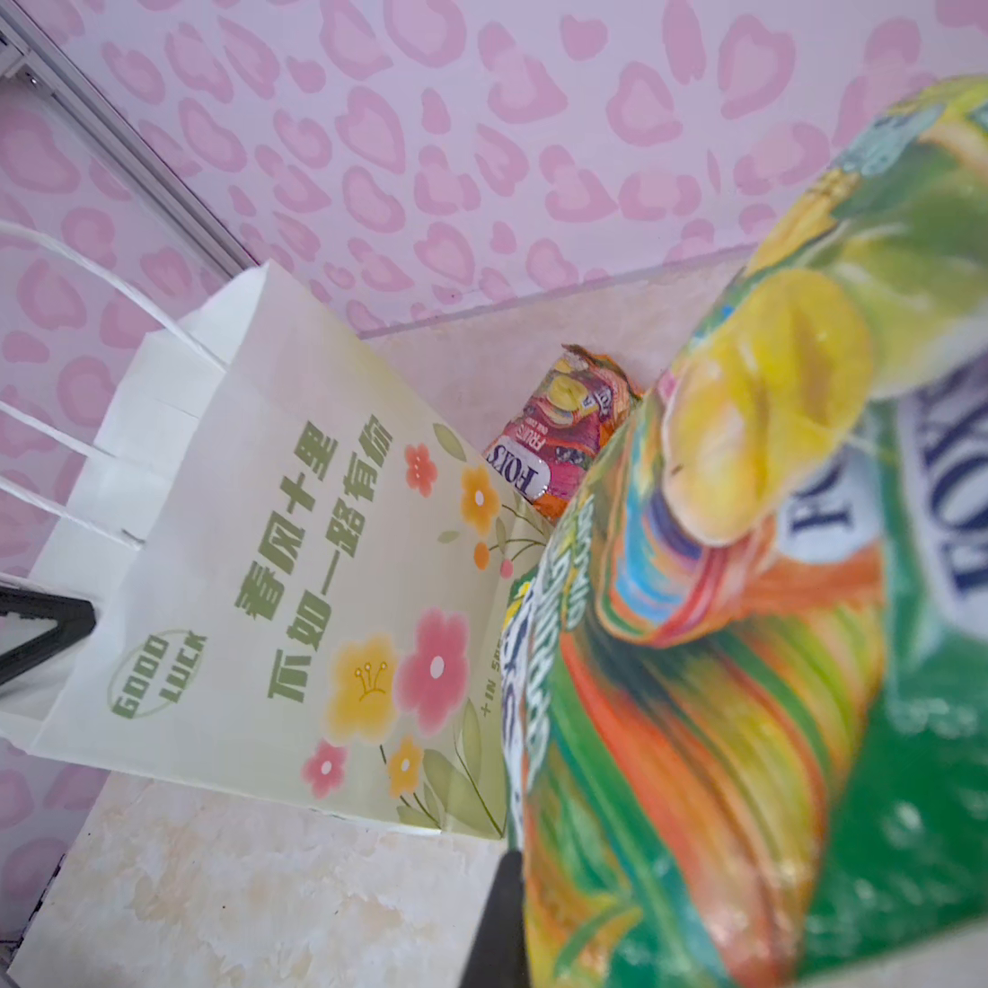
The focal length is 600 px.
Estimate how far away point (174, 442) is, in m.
0.32
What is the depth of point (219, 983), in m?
0.44
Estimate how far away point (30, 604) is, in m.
0.27
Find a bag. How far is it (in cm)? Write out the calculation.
Location: (290, 541)
Edges: (146, 775), (227, 285)
Size in pixels = √((227 - 146)² + (775 - 285)²) = 497 px
Real size ≈ 20.6 cm
Distance = focal length × real size / size in pixels = 600 × 20.6 / 497 = 24.9 cm
